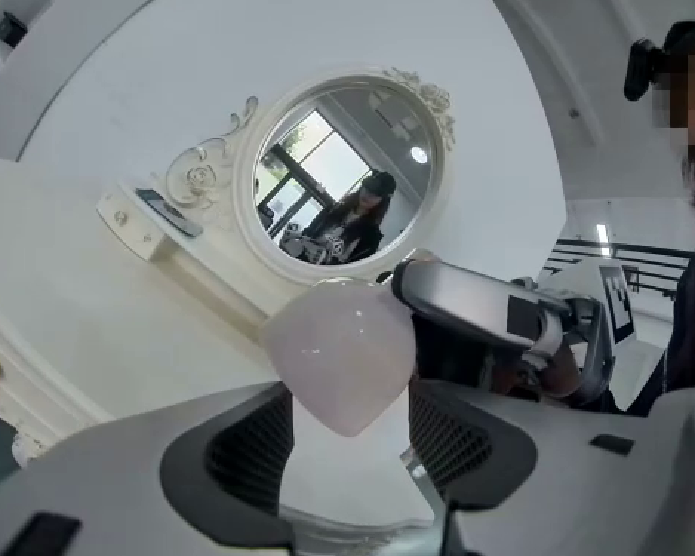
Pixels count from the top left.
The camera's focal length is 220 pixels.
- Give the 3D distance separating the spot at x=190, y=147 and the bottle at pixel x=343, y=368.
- 589 mm
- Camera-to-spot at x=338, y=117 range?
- 524 mm
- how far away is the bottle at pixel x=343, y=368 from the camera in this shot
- 100 mm
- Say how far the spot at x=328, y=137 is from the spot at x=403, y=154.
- 227 mm
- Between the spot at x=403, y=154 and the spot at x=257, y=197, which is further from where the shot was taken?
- the spot at x=403, y=154
